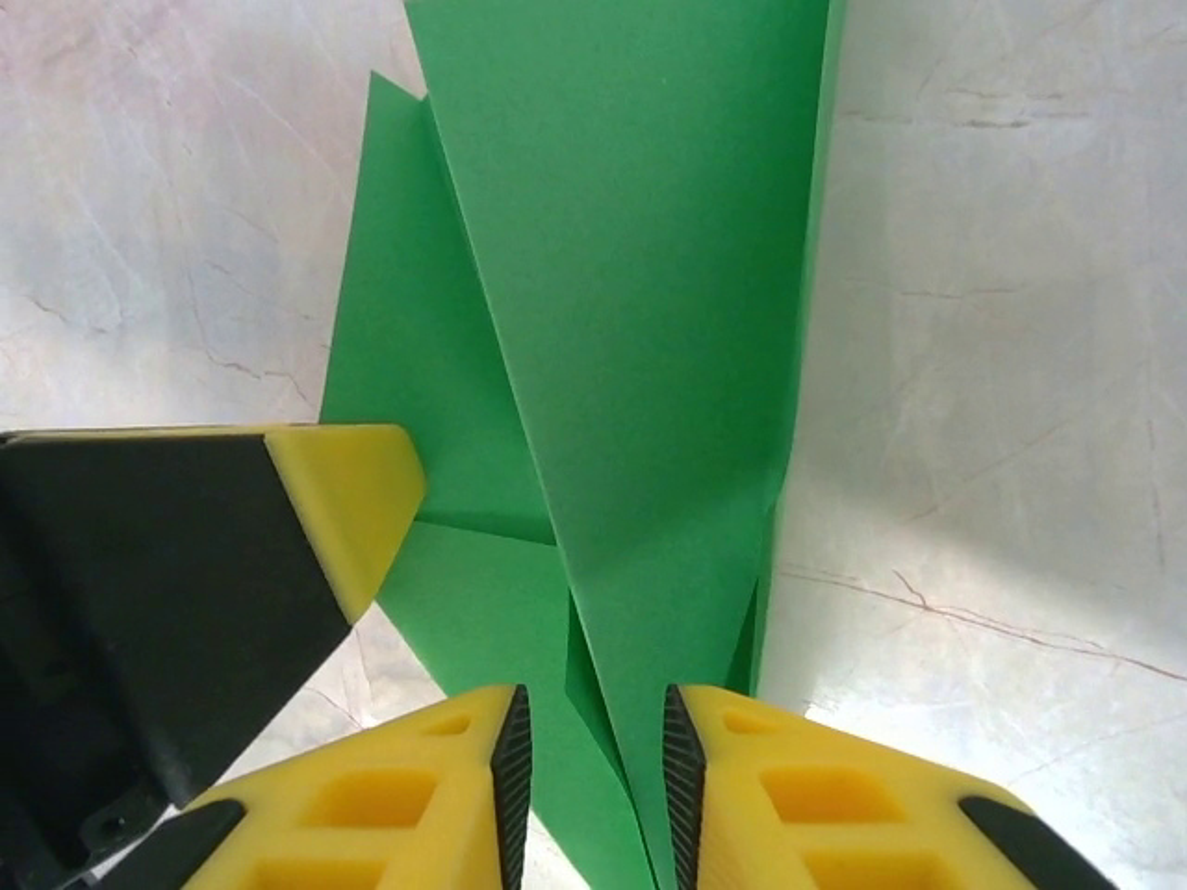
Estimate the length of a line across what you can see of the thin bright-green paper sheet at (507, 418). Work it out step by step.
Actual span ~ 9.7 cm
Endpoints: (325, 395), (787, 454)
Span in the image = sqrt((787 - 325)**2 + (454 - 395)**2) = 466 px
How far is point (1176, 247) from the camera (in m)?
0.10
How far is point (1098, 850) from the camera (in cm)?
11.9
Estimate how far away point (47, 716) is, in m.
0.10
